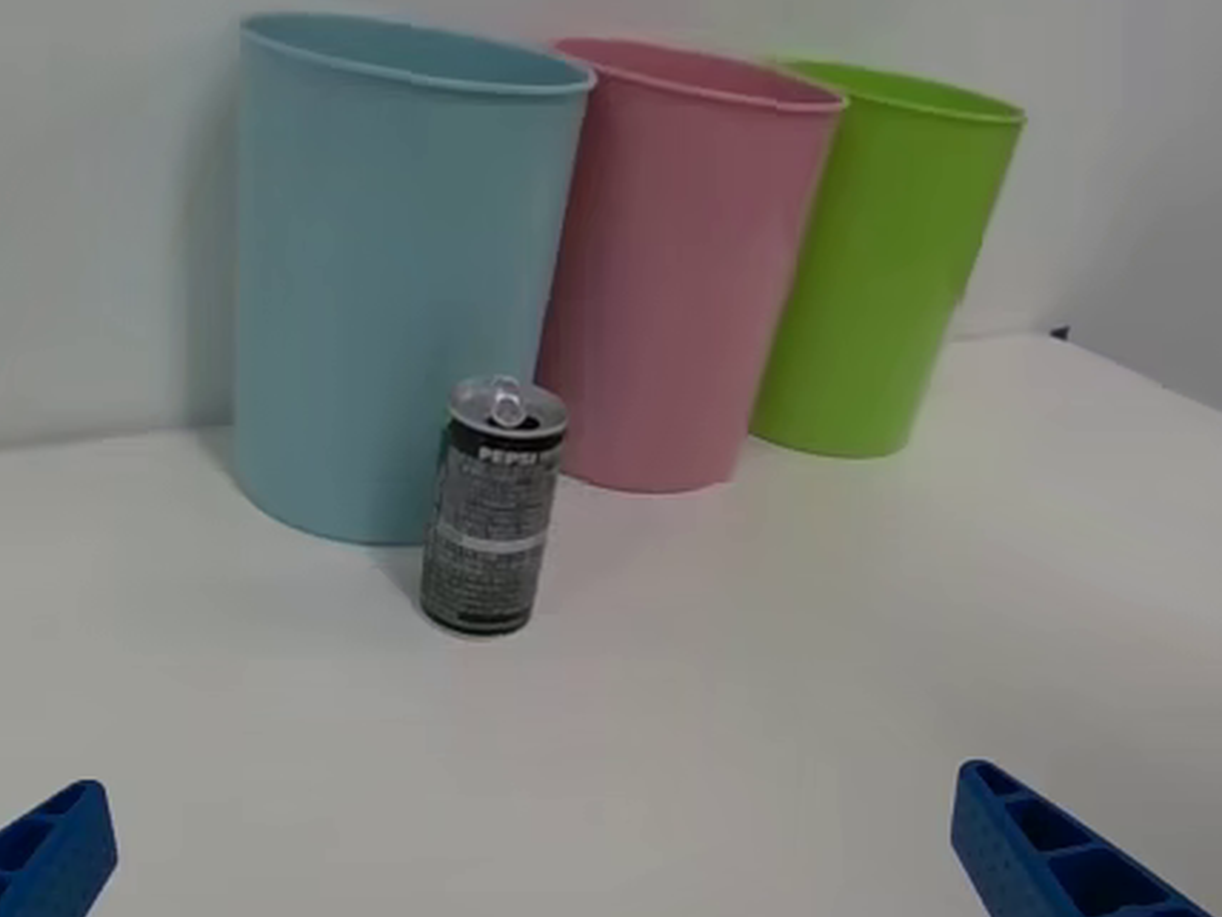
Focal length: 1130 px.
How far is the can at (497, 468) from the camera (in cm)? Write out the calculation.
Actual span ≈ 11.1 cm
Opposite edges: (471, 631), (513, 377)
Span in pixels = √((513 - 471)² + (631 - 377)²) = 257 px
Distance = focal length · actual span / span in pixels = 1130 · 11.1 / 257 = 48.8 cm
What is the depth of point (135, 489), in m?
0.563
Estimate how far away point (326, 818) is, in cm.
38.2
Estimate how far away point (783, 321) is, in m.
0.698
